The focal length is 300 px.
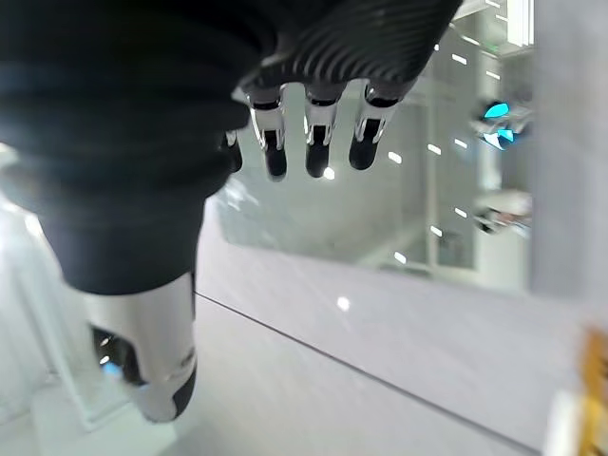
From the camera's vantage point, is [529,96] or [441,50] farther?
[441,50]

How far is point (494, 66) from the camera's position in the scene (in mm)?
347

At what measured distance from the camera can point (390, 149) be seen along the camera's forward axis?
45.5 cm

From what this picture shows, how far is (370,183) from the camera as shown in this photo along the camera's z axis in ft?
1.618

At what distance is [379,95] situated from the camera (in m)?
0.113

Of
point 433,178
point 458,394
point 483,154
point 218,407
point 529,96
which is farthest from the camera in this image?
point 218,407

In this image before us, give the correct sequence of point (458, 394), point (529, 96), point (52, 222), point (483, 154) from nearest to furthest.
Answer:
1. point (52, 222)
2. point (529, 96)
3. point (483, 154)
4. point (458, 394)

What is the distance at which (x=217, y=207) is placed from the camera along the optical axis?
86.3 cm

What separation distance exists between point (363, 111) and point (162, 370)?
14.5 cm

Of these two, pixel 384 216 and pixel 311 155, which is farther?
pixel 384 216

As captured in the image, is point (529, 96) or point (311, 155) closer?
point (311, 155)

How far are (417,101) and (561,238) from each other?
244 millimetres

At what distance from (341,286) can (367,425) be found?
29.6 centimetres

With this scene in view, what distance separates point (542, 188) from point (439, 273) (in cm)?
16.6

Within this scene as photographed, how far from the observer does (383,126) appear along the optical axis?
0.152m

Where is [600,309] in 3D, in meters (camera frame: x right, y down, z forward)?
(0.344, 0.074, 0.325)

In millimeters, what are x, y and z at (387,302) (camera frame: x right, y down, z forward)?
(173, 107, 531)

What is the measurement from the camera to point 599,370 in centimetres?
32.3

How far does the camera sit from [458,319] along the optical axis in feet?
1.462

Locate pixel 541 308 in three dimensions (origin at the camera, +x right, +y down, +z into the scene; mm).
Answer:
(310, 81, 368)

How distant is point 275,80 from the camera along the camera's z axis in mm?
93

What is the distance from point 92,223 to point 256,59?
0.169 ft

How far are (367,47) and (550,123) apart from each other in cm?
36.7
